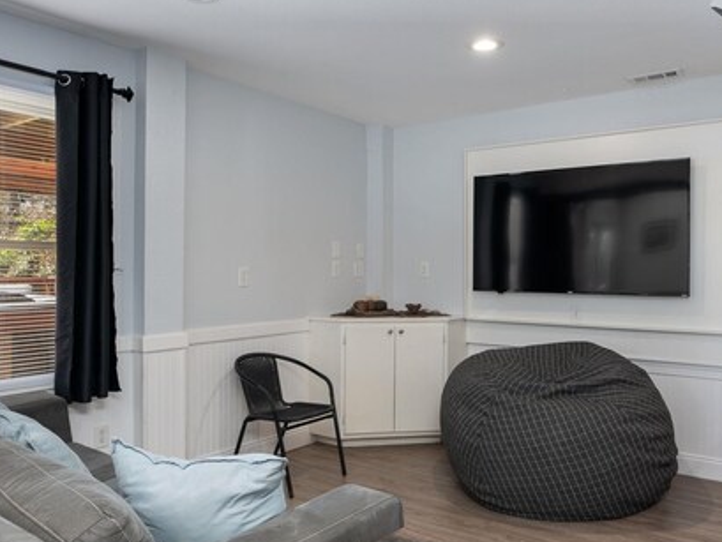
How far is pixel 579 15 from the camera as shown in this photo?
9.25 feet

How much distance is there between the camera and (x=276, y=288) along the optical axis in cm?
452

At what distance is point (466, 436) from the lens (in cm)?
346

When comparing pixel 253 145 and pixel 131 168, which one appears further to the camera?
pixel 253 145

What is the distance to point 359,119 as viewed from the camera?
5.08 m

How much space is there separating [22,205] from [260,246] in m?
1.54

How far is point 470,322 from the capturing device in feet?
16.0

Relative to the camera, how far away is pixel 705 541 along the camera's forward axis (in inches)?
115

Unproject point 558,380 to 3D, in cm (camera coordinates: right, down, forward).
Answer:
(113, 63, 357)

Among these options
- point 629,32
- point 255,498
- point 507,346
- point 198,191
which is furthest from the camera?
point 507,346

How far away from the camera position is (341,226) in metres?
5.05

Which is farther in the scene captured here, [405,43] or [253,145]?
[253,145]

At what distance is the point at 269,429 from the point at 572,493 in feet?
6.96

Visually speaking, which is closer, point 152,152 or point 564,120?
point 152,152

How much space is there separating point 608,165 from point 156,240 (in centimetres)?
289

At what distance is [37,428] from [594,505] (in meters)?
2.52

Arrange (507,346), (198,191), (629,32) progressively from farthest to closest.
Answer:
1. (507,346)
2. (198,191)
3. (629,32)

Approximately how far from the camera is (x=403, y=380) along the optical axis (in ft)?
15.1

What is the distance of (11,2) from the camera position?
2.97m

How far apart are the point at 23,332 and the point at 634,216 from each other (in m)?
3.55

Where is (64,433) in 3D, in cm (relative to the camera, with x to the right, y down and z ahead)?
(-134, 73, 301)

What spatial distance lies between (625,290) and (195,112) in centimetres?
296

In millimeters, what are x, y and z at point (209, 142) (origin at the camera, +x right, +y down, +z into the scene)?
(-939, -807, 4017)
